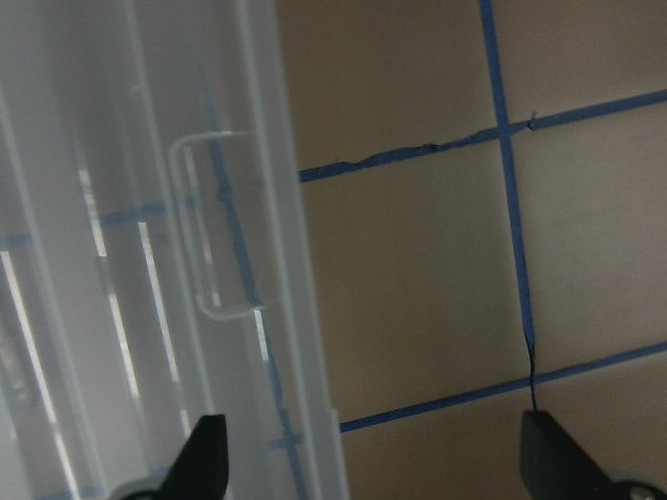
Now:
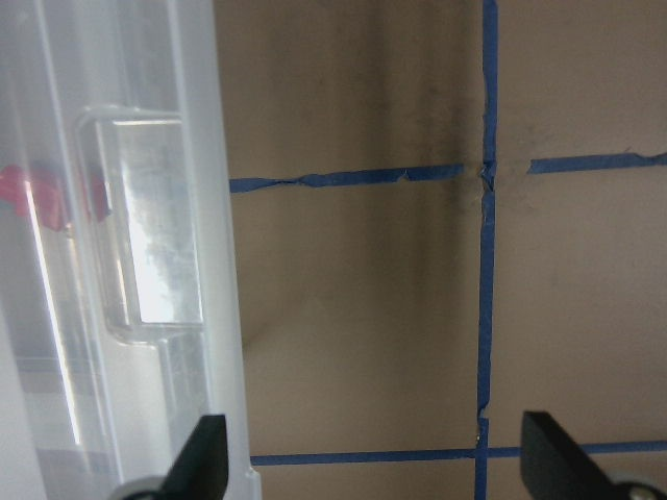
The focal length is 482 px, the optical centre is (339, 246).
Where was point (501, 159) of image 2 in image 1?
[233, 184]
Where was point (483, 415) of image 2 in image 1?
[282, 407]
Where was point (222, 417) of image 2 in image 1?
on the gripper
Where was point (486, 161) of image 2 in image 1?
[221, 187]
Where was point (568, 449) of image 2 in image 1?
on the gripper
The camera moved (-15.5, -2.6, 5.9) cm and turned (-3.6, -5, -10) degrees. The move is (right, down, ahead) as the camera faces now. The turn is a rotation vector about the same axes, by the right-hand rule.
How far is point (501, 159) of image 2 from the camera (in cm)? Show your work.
Match in image 1: (233, 184)
Lens distortion: small
Without the rotation = (233, 184) rotated by (3.6, 5, 10) degrees = (290, 140)
Shift in x = 290 − 501 = -211 px
Pixels from centre = 290 − 339 = -49 px
Depth = (focal length × move right − pixels from centre × move ahead) / shift = (482 × (-15.5) − (-49) × 5.9) / (-211) = (-7471 − (-289.1)) / (-211) = -7181.9 / (-211) = 34.0 cm
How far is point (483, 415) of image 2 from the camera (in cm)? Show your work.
Match in image 1: (282, 407)
Lens distortion: small
Without the rotation = (282, 407) rotated by (3.6, 5, 10) degrees = (301, 365)
Shift in x = 301 − 483 = -182 px
Pixels from centre = 301 − 339 = -38 px
Depth = (focal length × move right − pixels from centre × move ahead) / shift = (482 × (-15.5) − (-38) × 5.9) / (-182) = (-7471 − (-224.2)) / (-182) = -7246.8 / (-182) = 39.8 cm
